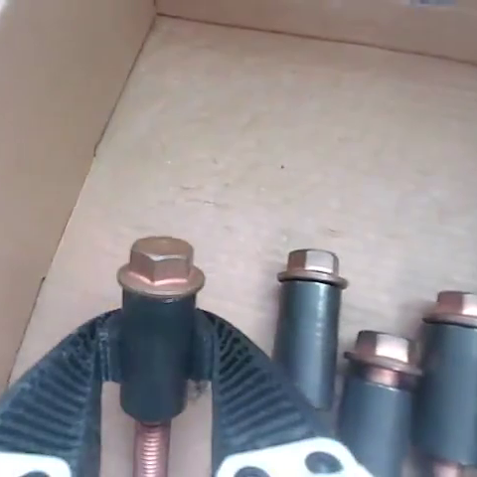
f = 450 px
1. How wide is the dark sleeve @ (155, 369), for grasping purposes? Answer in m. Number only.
0.019
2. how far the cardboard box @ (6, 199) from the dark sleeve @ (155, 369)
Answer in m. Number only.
0.071
